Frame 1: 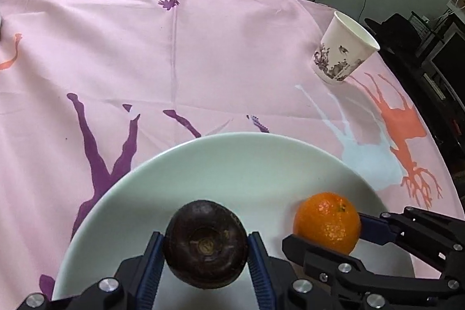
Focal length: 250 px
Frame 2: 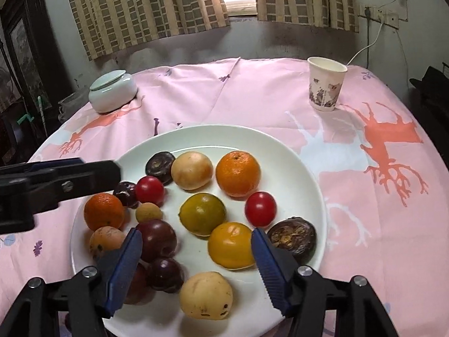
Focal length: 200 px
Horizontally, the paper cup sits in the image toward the right.
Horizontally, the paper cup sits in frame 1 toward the right.
